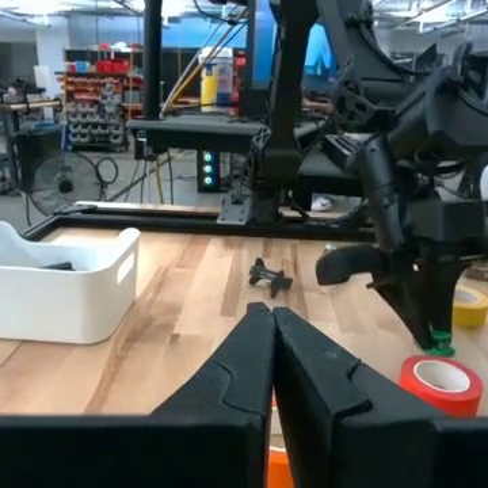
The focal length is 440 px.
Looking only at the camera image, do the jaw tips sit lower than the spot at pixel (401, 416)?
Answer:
no
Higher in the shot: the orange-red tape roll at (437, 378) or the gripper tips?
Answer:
the gripper tips
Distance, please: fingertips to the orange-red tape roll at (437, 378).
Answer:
0.344 m
